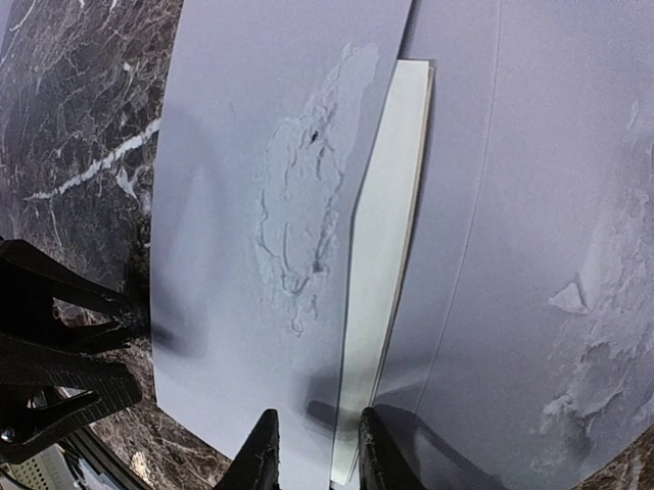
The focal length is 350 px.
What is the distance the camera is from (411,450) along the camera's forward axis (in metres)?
0.09

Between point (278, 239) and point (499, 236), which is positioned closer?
point (499, 236)

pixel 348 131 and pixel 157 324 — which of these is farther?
pixel 157 324

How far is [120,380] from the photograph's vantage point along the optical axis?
100 millimetres

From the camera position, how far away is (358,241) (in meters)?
0.09

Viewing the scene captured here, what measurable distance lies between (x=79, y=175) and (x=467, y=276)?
0.20 metres

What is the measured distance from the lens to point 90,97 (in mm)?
152

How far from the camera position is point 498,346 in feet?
0.24

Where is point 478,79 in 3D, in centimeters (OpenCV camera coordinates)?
(3.7, -3.8, 6.9)

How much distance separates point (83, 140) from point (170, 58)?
85 millimetres

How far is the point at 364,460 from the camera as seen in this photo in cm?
7.8

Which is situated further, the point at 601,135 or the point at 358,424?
the point at 358,424

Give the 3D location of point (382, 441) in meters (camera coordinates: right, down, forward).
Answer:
(0.015, 0.046, 0.073)

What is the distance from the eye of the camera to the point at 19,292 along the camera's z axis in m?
0.12

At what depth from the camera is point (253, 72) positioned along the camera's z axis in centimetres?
9.8

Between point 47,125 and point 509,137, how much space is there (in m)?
0.28

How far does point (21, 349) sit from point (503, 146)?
15.0cm

